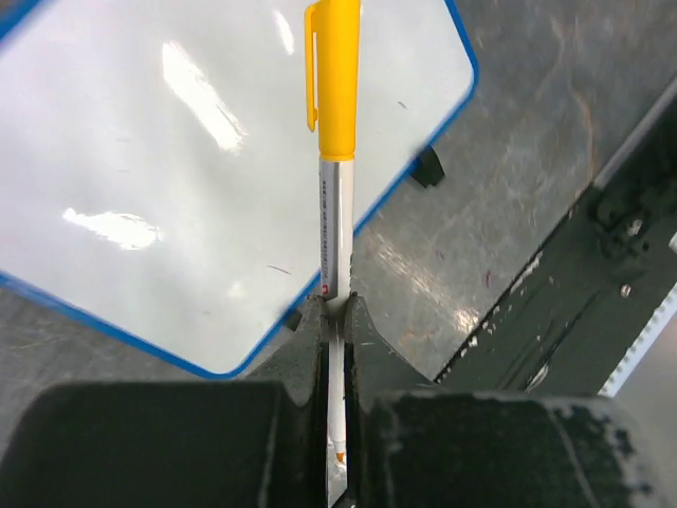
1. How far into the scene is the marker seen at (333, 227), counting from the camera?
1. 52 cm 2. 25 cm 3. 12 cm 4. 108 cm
3
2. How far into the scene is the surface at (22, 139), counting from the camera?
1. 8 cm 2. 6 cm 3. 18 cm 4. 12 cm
3
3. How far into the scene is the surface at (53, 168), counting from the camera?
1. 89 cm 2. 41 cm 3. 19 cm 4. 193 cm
3
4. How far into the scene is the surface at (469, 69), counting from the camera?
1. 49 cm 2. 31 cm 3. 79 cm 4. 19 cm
2
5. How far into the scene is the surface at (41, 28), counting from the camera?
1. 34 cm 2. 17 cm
2
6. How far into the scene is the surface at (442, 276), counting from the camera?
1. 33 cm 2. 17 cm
1
